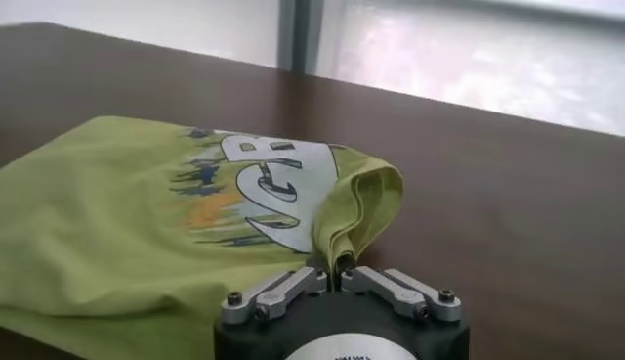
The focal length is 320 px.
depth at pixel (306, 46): 29.7 in
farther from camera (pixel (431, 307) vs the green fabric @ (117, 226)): the green fabric @ (117, 226)
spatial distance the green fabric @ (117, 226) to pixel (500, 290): 11.5 in
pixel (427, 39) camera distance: 27.3 in
